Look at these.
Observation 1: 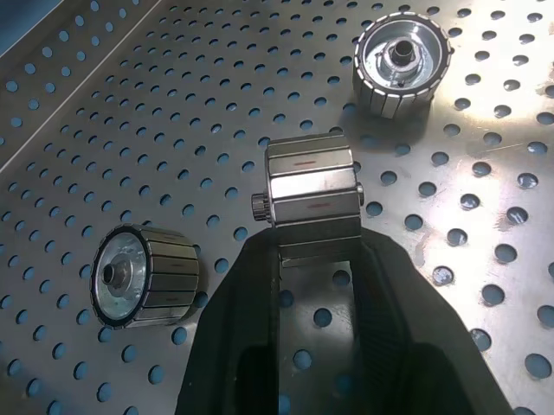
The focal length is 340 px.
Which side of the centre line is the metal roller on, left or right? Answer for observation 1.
left
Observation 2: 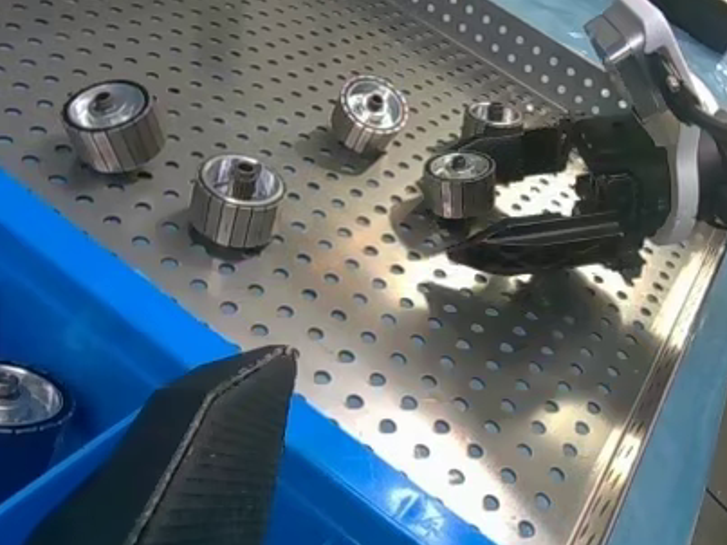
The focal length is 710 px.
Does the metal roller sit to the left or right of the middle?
left
